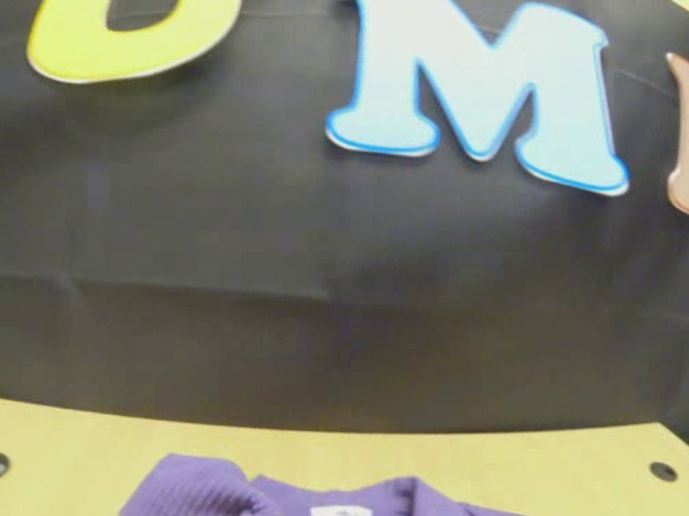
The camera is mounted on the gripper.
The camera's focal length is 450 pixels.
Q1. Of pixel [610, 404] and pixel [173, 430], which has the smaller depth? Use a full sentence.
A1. Measured from the camera, the closer of pixel [610, 404] and pixel [173, 430] is pixel [173, 430].

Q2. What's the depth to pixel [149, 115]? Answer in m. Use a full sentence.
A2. From the viewpoint of this photo, pixel [149, 115] is 0.450 metres away.

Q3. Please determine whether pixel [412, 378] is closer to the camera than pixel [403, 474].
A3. No.

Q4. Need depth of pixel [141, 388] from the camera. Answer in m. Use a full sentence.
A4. The camera's distance to pixel [141, 388] comes out to 0.512 metres.

